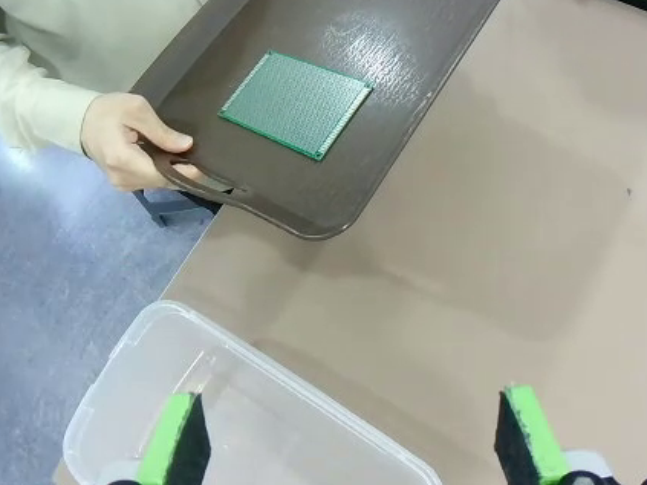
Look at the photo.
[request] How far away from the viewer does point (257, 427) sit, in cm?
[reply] Close to 53.9 cm.
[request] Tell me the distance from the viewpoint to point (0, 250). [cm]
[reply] Approximately 189.6 cm.
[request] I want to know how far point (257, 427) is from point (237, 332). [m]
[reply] It comes to 0.105 m.
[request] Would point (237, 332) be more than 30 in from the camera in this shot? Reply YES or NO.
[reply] NO
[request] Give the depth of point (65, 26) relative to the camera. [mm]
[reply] The camera is 515 mm from point (65, 26).
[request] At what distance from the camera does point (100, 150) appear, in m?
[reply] Roughly 0.452 m.
